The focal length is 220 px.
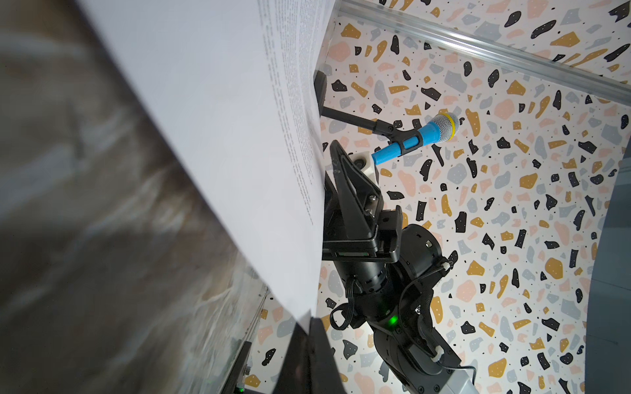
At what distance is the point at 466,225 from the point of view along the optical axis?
614mm

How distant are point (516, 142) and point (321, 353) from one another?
0.844 m

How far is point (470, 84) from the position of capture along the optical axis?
617mm

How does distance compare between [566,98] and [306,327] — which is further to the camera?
[566,98]

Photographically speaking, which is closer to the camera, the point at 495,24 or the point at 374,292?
the point at 374,292

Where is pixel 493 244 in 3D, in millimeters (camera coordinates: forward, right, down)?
(619, 514, 101)

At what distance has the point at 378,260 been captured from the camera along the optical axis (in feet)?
0.637

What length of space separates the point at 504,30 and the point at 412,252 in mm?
657

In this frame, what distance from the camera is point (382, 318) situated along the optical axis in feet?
0.824

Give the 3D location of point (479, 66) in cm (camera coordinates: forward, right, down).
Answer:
(61.9, 47.6, -37.0)

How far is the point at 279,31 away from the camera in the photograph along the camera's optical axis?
7.8cm

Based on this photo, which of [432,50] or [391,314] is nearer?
[391,314]

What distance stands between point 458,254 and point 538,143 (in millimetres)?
393

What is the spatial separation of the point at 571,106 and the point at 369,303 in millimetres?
893

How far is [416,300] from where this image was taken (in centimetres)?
25.2

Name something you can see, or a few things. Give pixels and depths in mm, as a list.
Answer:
- paper (222, 119): 49 mm

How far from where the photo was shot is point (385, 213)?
0.217 meters

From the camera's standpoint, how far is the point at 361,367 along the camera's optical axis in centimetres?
54.1
